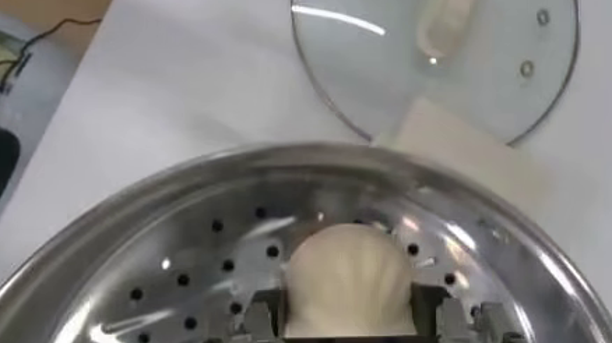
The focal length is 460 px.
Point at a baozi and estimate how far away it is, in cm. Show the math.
Position in the image: (343, 282)
Opposite edges: (287, 282), (412, 278)
Span in pixels = √((412 − 287)² + (282 − 278)²) = 125 px
True span ≈ 6.3 cm
Distance = focal length × true span ÷ span in pixels = 460 × 6.3 ÷ 125 = 23.2 cm
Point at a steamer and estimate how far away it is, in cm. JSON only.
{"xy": [99, 247], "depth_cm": 24.4}
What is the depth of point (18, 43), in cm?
89.9
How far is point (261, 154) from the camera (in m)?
0.246
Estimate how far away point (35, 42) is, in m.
0.890
